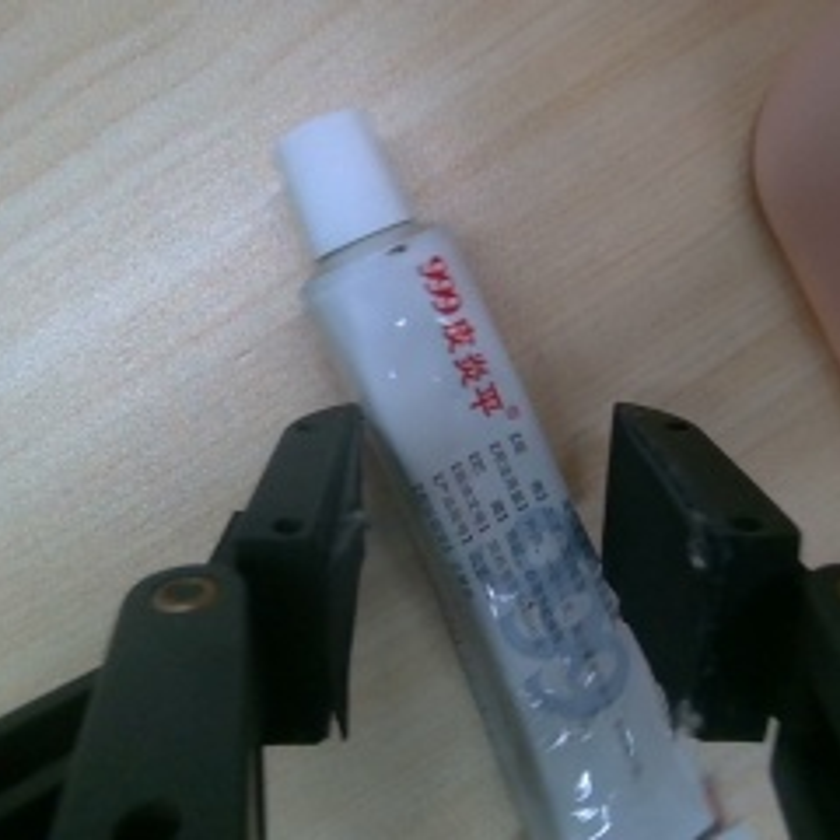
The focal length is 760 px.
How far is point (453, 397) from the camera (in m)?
0.100
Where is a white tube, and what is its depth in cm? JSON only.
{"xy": [442, 369], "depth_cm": 10.0}
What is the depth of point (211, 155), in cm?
10.9
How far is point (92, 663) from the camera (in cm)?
11.5
